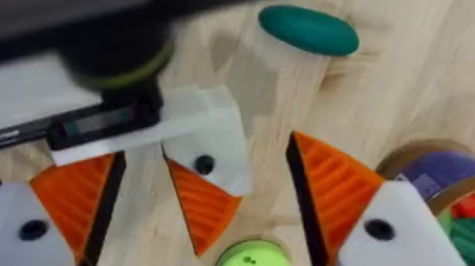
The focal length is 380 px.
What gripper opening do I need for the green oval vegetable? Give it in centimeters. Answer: 3.2 centimeters
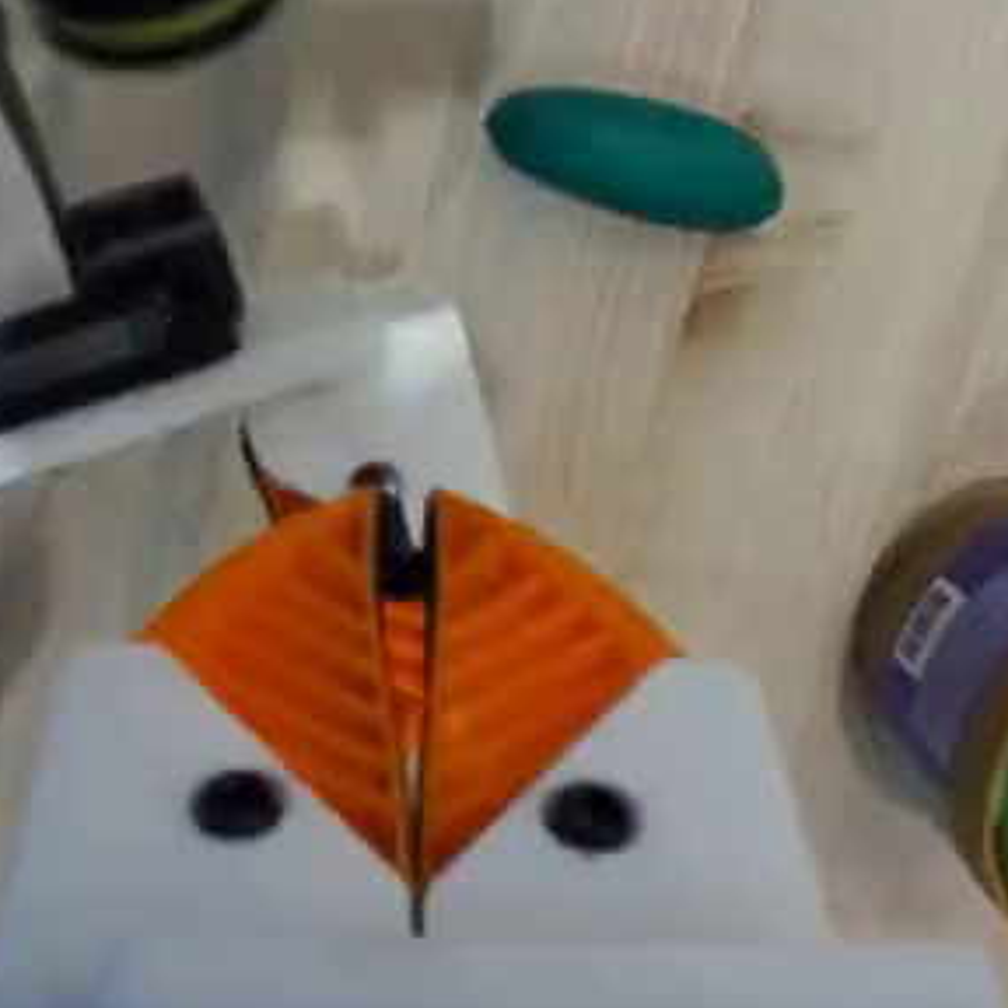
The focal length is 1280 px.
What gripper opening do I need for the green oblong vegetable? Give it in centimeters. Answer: 3.2 centimeters
